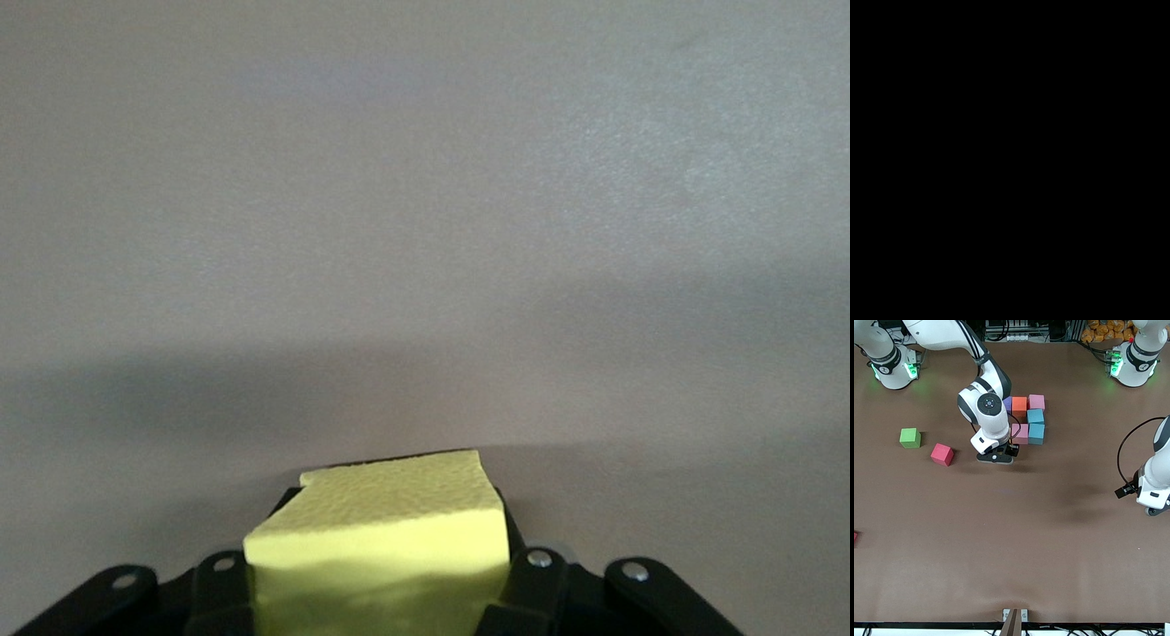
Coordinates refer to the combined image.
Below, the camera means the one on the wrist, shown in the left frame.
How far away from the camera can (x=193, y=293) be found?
175 mm

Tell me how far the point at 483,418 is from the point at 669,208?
0.09 metres

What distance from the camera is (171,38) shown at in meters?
0.17

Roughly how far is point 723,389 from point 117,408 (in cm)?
20.6

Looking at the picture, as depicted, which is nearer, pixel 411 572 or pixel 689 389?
pixel 411 572

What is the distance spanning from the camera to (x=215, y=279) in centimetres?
17.4

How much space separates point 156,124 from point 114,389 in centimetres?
9.2

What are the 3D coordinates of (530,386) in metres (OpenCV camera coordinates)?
(0.034, 0.022, 0.169)

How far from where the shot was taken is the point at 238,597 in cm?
9.7

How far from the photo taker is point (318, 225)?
6.68 inches

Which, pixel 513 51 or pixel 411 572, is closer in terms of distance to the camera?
pixel 411 572

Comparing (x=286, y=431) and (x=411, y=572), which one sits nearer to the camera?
(x=411, y=572)

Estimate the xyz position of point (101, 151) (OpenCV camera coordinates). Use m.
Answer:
(-0.111, -0.057, 0.172)

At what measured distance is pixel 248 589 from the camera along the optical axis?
0.10 meters

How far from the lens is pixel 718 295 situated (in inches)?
6.42

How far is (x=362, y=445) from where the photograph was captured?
175 millimetres
